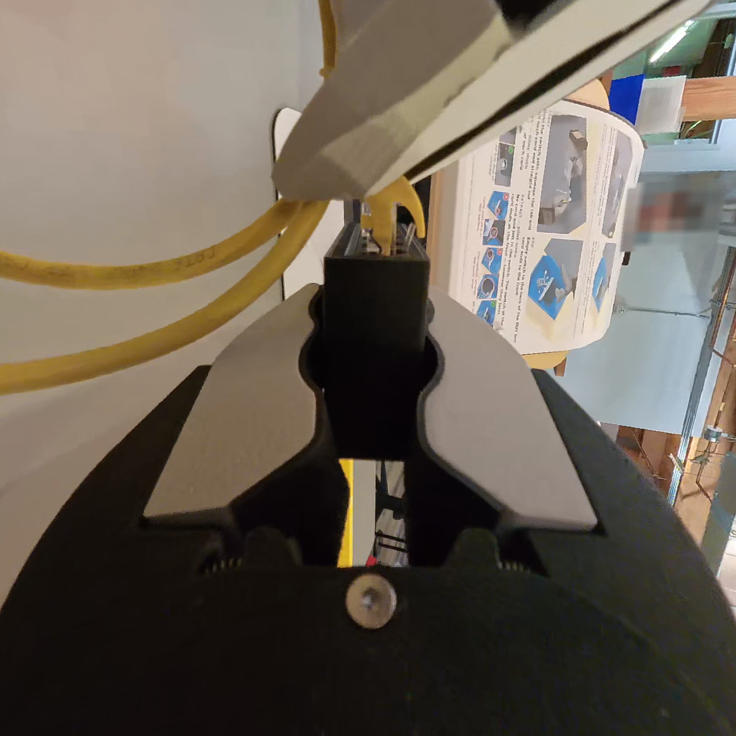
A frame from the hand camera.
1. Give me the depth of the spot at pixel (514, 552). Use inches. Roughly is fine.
roughly 3 in
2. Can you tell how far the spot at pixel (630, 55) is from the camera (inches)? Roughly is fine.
roughly 3 in
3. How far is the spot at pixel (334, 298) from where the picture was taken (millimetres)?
roughly 89 mm
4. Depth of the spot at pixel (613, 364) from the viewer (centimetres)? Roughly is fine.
roughly 450 cm
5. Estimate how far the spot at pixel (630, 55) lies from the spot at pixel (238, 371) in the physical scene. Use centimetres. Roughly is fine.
roughly 12 cm
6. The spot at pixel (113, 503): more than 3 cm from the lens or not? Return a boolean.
true
